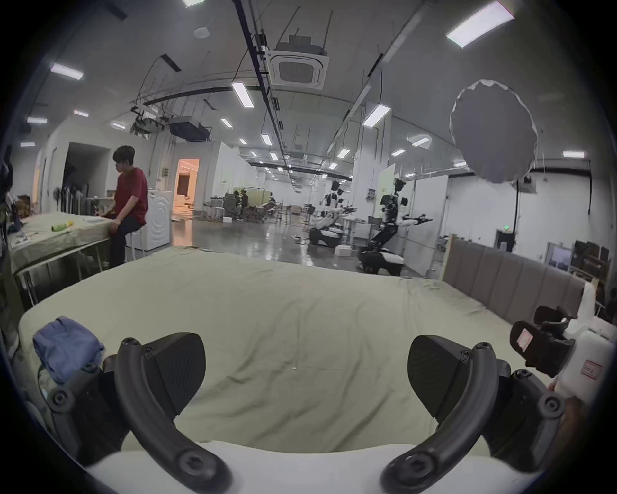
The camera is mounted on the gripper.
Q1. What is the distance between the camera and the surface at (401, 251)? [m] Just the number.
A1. 3.54

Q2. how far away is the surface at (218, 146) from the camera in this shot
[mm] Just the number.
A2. 5931

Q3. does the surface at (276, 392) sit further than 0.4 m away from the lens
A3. Nope

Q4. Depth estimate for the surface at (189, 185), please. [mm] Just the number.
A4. 6313

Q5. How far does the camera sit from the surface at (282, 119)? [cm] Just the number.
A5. 695

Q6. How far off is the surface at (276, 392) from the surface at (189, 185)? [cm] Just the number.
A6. 832

